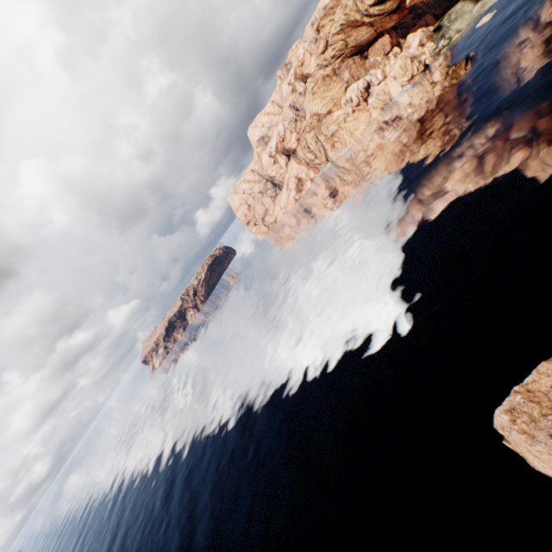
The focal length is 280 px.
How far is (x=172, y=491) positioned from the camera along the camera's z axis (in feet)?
195

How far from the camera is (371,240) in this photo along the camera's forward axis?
5359 cm

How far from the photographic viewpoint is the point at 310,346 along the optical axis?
161 feet

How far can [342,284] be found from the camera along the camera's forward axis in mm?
52688

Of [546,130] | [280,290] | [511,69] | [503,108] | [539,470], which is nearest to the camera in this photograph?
[539,470]

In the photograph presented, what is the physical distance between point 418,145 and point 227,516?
77945 mm

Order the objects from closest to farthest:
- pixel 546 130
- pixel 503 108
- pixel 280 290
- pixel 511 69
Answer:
1. pixel 546 130
2. pixel 503 108
3. pixel 511 69
4. pixel 280 290

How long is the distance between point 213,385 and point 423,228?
65.2 m

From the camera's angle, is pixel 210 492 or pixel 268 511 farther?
pixel 210 492

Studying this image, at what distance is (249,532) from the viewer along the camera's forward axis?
3525cm

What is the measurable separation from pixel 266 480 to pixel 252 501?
3.47 metres

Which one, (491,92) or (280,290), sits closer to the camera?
(491,92)

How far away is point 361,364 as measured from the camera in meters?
36.6

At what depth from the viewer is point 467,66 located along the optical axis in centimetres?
6462

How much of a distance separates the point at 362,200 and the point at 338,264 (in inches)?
811

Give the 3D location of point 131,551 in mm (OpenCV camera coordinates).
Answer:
(-30670, 58502, 58594)

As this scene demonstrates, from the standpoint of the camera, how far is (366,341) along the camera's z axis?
38.5 metres

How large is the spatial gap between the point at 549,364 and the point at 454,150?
41.8 meters

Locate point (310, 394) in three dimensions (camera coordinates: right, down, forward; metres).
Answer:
(5.13, 17.85, 41.53)

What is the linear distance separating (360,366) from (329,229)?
4575cm

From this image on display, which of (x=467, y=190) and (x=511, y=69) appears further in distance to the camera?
(x=511, y=69)

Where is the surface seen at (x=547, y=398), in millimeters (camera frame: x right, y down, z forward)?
(18812, 8464, 19141)

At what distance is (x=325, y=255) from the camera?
6719 cm
